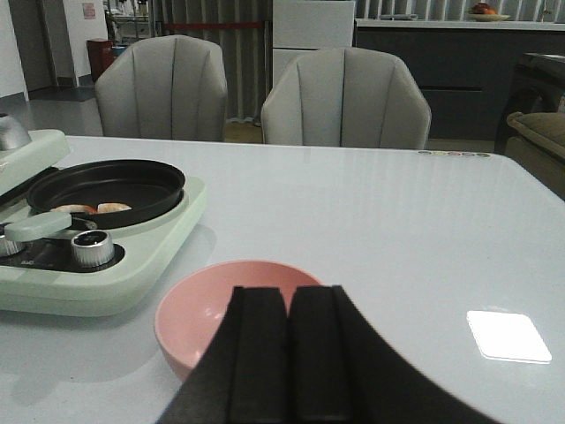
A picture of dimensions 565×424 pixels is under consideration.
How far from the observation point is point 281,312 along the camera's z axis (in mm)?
100

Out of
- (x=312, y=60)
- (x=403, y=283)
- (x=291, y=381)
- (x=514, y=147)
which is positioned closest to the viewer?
(x=291, y=381)

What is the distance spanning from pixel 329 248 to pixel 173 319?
0.243m

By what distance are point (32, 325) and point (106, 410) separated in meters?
0.130

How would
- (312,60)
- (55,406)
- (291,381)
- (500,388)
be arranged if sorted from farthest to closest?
(312,60)
(500,388)
(55,406)
(291,381)

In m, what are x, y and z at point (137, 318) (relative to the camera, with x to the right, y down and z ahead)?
(-0.131, 0.107, 0.403)

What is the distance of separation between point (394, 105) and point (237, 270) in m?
0.976

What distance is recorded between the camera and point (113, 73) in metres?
1.534

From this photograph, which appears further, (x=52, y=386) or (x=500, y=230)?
(x=500, y=230)

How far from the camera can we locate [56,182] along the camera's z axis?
0.515 metres

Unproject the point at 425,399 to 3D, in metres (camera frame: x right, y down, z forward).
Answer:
(0.023, 0.032, 0.070)

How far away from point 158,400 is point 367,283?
9.38 inches

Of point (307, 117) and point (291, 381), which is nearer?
point (291, 381)

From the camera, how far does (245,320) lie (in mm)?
97

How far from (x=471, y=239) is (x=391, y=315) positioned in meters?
0.205

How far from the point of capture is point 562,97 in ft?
5.261

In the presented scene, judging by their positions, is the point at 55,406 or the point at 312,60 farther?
the point at 312,60

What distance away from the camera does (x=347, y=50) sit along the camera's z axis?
1321mm

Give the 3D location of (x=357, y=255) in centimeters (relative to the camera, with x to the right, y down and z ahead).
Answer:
(9.2, 6.4, 51.4)

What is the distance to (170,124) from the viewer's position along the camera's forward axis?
1.645m

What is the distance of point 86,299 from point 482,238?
0.462 meters

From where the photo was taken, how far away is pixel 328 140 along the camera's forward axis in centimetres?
132.6

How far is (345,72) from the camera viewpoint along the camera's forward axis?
1.306 metres
